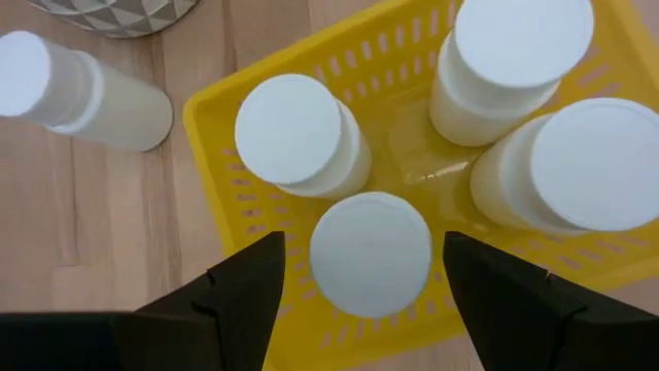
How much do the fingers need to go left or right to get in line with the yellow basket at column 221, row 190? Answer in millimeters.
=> 52 millimeters to the left
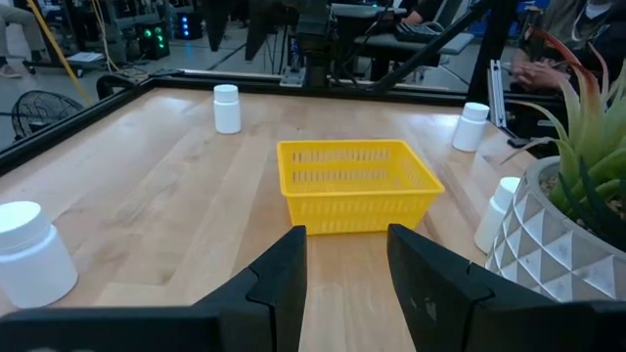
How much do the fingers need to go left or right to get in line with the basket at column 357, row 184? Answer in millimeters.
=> 40 millimeters to the right
